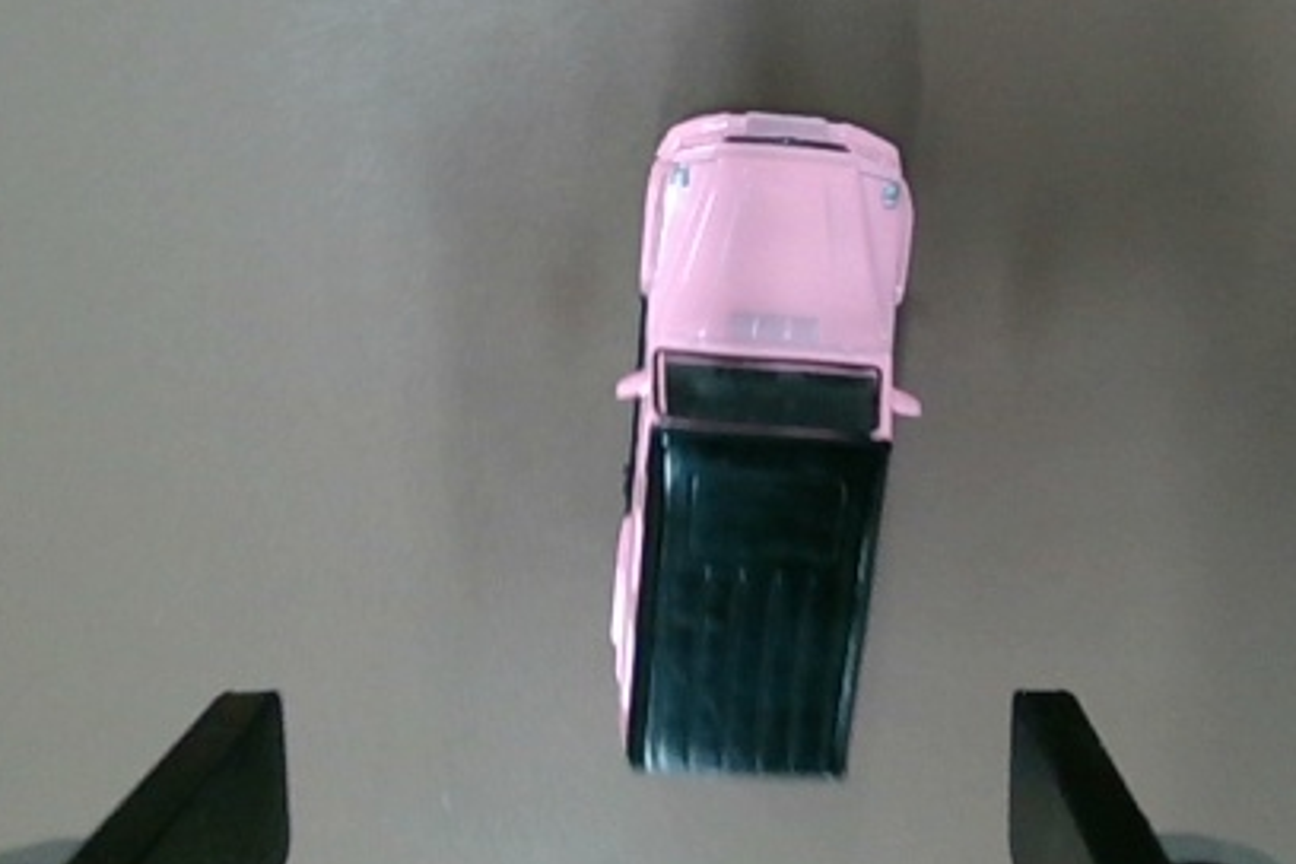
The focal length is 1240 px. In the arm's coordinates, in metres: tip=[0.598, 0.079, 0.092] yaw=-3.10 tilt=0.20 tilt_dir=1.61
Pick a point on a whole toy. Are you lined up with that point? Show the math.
Whole toy: pixel (760, 446)
Going straight down, the gripper lands at: (668, 511)
Gap right in the image ≈ 0.017 m
Gap up in the image ≈ 0.012 m
Image right, in the arm's axes = (cos(yaw), sin(yaw)) = (cos(-3.10), sin(-3.10)) = (-0.999, -0.042)
Image up, in the arm's axes = (-sin(yaw), cos(yaw)) = (0.042, -0.999)
Move = gap right × image right + gap up × image up = 0.017 × (-0.999, -0.042) + 0.012 × (0.042, -0.999) = (-0.016, -0.013) m
New position = tip + move = (0.598, 0.079) + (-0.016, -0.013) = (0.582, 0.066) m
Length of the move = √((-0.016)² + (-0.013)²) = 0.021 m
Lined up (within 0.02 m)? 0.021 ≥ 0.02, so no
